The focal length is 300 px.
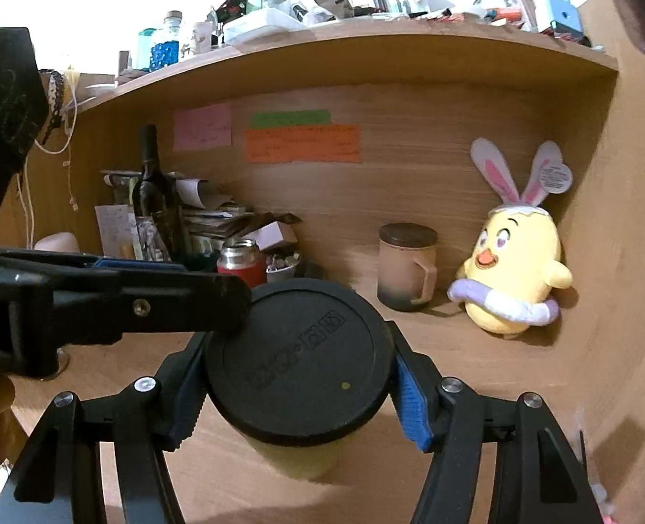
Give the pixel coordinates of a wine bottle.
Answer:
[151, 194]

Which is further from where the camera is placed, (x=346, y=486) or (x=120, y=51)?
(x=120, y=51)

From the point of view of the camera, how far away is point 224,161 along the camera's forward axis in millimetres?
523

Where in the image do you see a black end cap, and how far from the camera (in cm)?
(299,366), 8.9 cm

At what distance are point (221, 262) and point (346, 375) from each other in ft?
0.964

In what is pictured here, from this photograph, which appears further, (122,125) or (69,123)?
(122,125)

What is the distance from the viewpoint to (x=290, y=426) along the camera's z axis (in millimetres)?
74

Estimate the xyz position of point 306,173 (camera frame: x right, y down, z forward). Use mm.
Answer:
(-27, -152, 492)

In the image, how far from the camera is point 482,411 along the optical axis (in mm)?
66

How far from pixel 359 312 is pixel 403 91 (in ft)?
1.385

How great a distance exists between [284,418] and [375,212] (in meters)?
0.440

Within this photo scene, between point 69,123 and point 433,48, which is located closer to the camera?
point 433,48

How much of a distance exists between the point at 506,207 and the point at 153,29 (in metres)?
0.646

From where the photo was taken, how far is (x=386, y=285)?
0.440 meters

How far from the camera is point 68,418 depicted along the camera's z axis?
48 millimetres

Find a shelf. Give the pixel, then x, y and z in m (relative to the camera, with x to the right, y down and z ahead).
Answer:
(349, 46), at (0.032, -0.210, 0.232)

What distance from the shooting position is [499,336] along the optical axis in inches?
14.17

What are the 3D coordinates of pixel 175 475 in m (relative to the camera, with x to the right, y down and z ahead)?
(-0.120, 0.187, 0.181)

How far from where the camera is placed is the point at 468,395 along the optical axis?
73mm

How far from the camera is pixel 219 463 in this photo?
0.203 m
